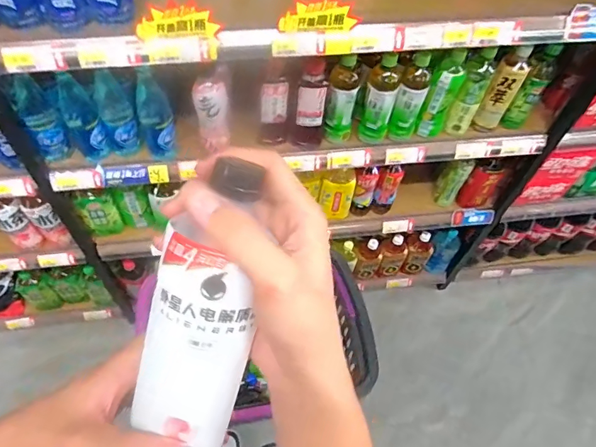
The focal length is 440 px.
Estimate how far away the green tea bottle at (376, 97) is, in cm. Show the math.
Edges: (391, 52), (367, 143)
Actual size: about 20.4 cm
Size in the image = sqrt((391 - 367)^2 + (143 - 52)^2) = 94 px
Depth = focal length * actual size / size in the image = 440 * 20.4 / 94 = 95.5 cm
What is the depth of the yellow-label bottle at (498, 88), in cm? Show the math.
Edges: (525, 45), (482, 131)
Actual size: about 21.5 cm
Size in the image = sqrt((525 - 482)^2 + (131 - 45)^2) = 96 px
Depth = focal length * actual size / size in the image = 440 * 21.5 / 96 = 98.5 cm
